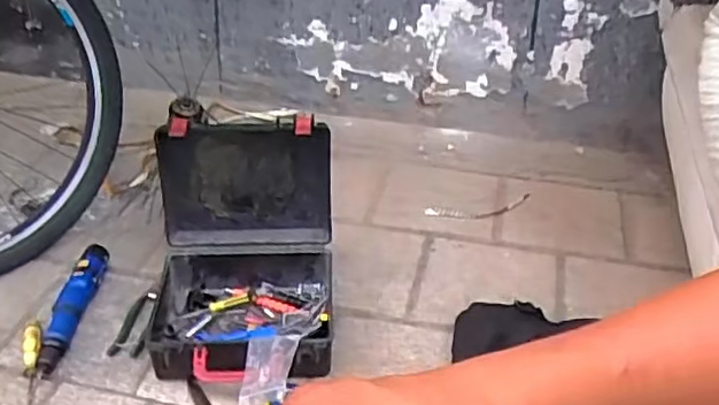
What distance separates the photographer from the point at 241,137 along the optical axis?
1124 millimetres

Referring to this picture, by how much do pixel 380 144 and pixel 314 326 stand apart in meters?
0.62

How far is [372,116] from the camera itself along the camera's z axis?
1.69m

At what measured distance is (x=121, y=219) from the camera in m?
1.35

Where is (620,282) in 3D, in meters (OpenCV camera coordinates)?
(0.468, 0.143, 1.299)

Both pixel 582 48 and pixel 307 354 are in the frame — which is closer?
pixel 307 354

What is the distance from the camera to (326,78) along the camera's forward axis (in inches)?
65.24

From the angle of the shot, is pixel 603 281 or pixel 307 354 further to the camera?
pixel 603 281

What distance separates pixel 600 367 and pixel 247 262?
37.04 inches

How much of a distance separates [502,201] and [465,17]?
393mm

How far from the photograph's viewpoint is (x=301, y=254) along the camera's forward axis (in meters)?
1.21

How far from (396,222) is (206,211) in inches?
15.40

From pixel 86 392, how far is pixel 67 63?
0.98 meters

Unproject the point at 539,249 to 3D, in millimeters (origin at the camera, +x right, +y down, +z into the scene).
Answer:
(339, 88, 1367)

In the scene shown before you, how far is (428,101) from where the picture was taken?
163.8cm

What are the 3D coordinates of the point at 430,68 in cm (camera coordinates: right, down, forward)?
(15.5, -29.3, 159.0)

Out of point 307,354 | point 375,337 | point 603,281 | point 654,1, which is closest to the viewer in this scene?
point 307,354

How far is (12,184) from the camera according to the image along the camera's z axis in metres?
1.32

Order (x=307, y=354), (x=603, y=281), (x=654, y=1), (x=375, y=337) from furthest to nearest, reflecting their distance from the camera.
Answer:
1. (x=654, y=1)
2. (x=603, y=281)
3. (x=375, y=337)
4. (x=307, y=354)

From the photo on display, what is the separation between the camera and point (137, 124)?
1.69m

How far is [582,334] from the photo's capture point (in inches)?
13.47

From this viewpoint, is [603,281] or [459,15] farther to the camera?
[459,15]

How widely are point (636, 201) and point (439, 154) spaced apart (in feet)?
1.40
